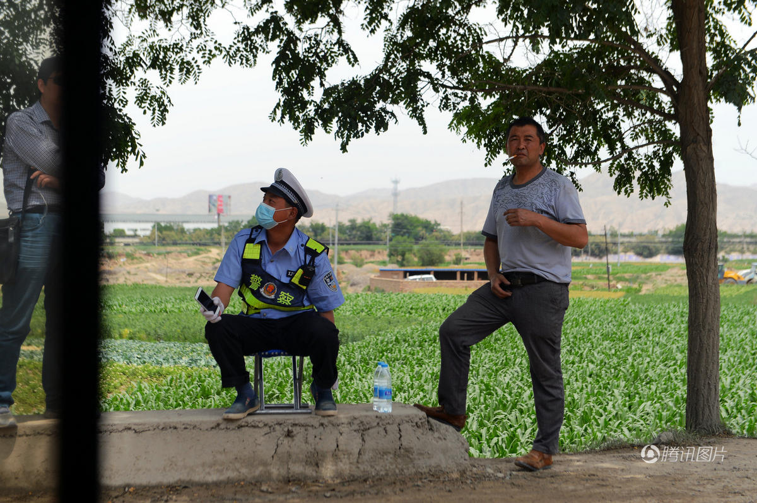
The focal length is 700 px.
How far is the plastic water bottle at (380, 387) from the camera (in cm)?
427.3
